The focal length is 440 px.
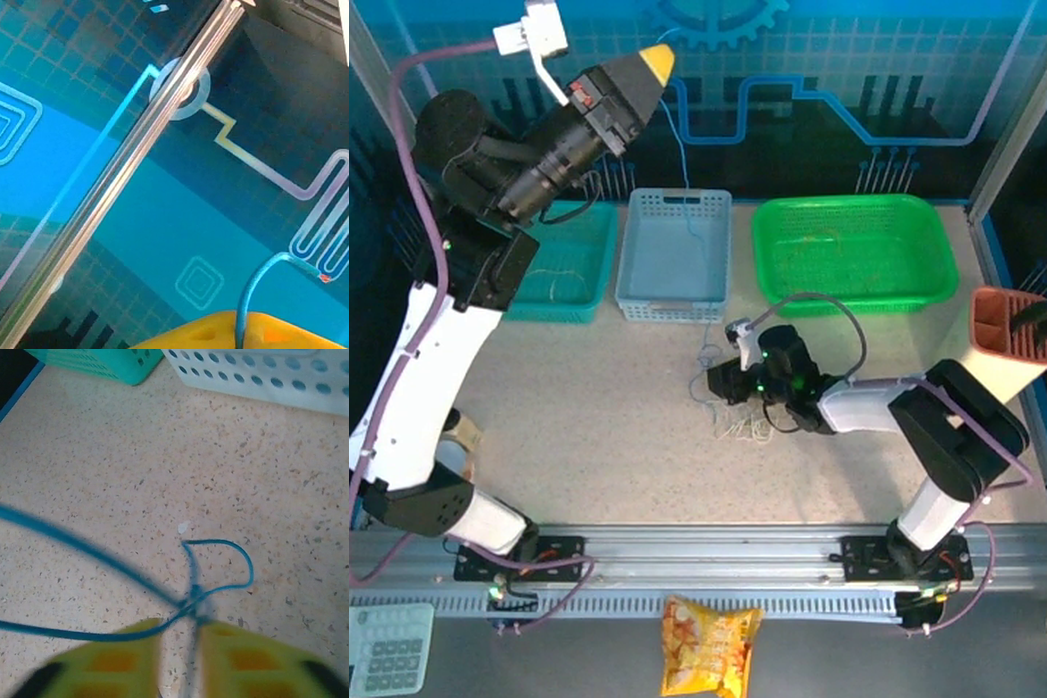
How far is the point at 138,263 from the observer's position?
0.84 m

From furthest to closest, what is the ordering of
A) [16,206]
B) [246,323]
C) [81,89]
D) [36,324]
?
[36,324]
[16,206]
[81,89]
[246,323]

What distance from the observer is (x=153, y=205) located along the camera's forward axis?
2.776ft

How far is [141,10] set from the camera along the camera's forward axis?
709 mm

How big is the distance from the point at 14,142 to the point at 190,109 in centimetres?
32.1

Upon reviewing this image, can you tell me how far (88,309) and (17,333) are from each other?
0.517ft

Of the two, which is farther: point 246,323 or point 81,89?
point 81,89

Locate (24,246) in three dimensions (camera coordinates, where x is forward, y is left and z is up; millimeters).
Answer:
(833, 266, -128)

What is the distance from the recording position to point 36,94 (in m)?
0.66

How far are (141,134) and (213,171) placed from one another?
6.15 inches

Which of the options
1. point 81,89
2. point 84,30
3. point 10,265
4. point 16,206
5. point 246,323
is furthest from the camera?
point 10,265

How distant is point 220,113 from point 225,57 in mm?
110

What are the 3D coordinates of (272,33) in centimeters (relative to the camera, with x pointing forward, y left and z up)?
(80.3, -18.1, 26.1)

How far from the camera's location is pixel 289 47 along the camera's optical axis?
78.4cm

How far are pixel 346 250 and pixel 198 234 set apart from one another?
0.850ft

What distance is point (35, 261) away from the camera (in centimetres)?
88.6

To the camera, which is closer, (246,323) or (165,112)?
(246,323)

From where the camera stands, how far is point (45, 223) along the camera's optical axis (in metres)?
0.84

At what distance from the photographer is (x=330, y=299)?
68.2 cm

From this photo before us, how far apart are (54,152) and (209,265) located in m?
0.32

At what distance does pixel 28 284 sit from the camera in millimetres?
895

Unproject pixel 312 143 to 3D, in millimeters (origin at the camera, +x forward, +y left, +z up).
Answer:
(736, -236, 53)

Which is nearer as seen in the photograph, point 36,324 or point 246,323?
point 246,323
